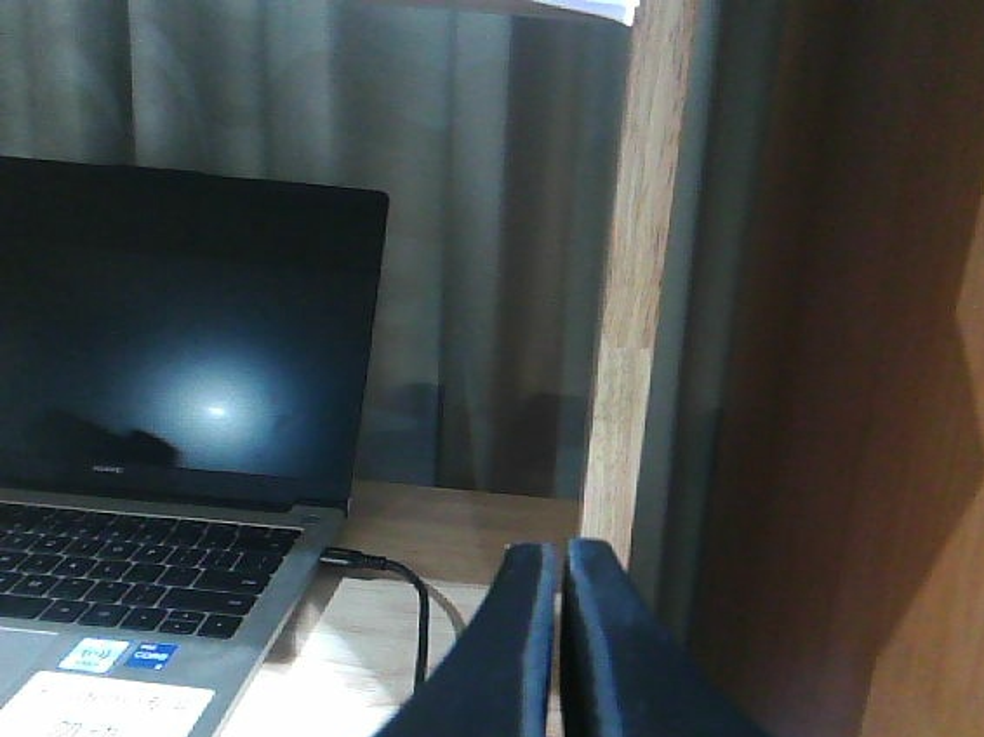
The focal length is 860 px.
Exercise: find the lateral displacement from the fingertips to the paper seen at x=82, y=722. I need it in inches. A rough figure will do.
left: 8

How far ahead along the tool axis is the paper seen at x=82, y=722 from the TCP? I need it in inches. A rough figure will do. Leave out the unit.
7

wrist view, fingers at the paper seen at x=82, y=722, up or down?
down

